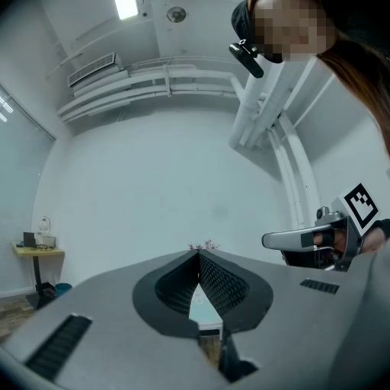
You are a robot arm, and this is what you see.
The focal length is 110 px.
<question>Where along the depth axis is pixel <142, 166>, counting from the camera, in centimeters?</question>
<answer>118.8 cm.</answer>
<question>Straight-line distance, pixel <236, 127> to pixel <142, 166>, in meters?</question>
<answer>1.065 m.</answer>
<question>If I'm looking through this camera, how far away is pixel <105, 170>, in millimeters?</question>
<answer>1185 mm.</answer>
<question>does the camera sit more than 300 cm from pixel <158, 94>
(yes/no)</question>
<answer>No.</answer>
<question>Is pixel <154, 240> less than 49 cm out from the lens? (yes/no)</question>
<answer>No.</answer>
